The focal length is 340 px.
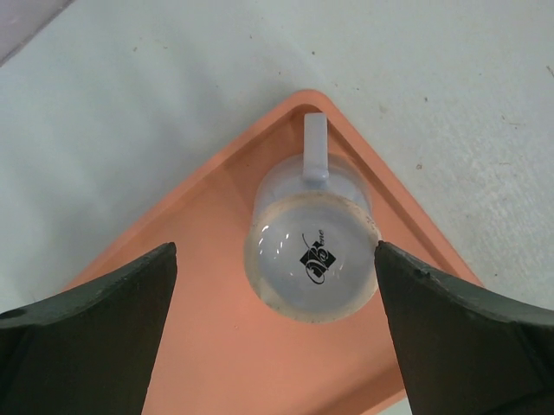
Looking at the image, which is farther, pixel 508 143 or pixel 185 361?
pixel 185 361

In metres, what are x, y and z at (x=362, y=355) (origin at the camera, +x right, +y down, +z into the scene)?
(0.066, 0.114, 0.258)

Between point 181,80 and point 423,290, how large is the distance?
218 mm

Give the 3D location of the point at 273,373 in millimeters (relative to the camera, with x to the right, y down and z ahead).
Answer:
(-3, 134, 270)

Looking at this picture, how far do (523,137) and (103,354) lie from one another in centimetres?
26.6

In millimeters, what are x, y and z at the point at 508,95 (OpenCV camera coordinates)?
(153, -75, 218)

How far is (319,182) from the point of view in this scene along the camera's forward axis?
6.05 inches

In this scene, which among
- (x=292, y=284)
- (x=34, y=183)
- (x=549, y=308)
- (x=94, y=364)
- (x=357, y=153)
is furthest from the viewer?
(x=34, y=183)

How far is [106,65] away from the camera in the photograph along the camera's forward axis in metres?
0.25

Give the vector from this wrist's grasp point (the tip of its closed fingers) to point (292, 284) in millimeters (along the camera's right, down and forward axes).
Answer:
(8, 17, 1)

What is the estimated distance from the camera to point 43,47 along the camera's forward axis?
251 millimetres

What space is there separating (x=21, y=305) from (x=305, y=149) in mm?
307

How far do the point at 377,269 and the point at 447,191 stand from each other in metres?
0.13

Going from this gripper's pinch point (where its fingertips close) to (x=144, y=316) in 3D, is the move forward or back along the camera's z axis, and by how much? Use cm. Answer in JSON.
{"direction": "back", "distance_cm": 3.6}

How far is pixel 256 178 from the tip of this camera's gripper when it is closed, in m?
0.10

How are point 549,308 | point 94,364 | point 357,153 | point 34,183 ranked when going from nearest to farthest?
point 94,364 → point 357,153 → point 549,308 → point 34,183

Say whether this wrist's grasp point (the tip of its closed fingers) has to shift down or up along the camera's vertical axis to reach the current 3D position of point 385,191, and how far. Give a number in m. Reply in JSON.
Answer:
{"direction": "up", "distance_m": 0.029}

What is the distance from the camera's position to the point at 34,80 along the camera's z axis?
258mm

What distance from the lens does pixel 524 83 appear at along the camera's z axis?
0.707 feet

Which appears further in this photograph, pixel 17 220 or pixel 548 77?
pixel 17 220

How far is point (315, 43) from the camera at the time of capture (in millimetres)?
227

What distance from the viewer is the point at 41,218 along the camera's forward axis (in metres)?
0.28

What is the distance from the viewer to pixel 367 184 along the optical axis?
230mm

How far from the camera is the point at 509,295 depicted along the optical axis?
0.806ft

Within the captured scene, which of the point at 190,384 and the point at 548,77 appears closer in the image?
the point at 548,77

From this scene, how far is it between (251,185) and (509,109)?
0.18 m

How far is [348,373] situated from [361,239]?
6.73 inches
